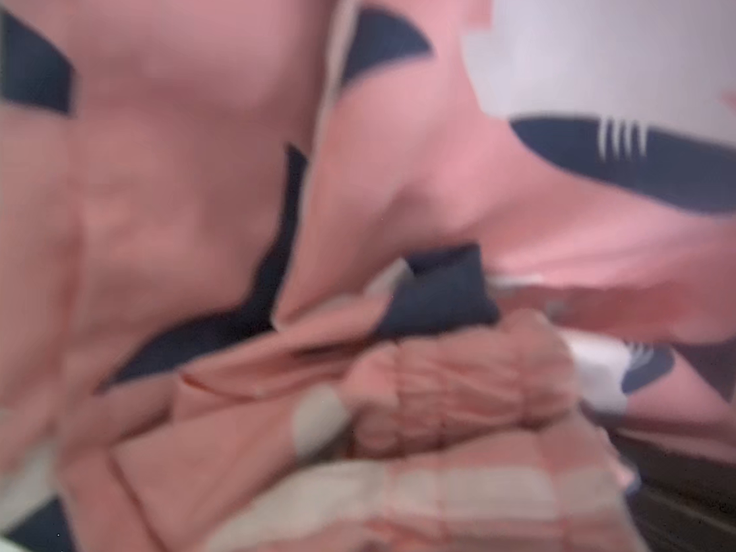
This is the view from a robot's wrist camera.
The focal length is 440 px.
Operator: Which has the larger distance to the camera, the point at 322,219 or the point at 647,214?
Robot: Checking the point at 322,219 against the point at 647,214, the farther from the camera turns out to be the point at 647,214.
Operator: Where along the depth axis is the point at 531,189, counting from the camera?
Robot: The depth of the point at 531,189 is 9.3 centimetres.
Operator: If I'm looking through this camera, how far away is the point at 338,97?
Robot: The point at 338,97 appears at a camera distance of 6.9 centimetres.
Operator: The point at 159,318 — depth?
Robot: The image puts the point at 159,318 at a depth of 7.0 centimetres.
